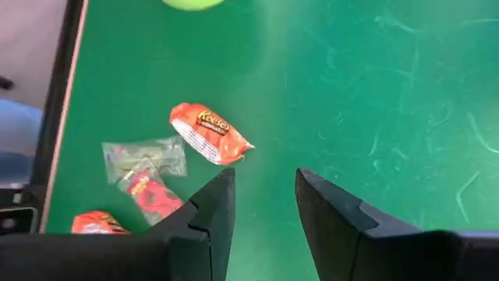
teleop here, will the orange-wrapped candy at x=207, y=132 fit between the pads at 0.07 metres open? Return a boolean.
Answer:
True
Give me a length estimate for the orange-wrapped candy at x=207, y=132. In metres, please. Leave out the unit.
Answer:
0.075
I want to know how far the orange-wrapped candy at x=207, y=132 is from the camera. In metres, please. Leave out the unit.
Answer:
0.225
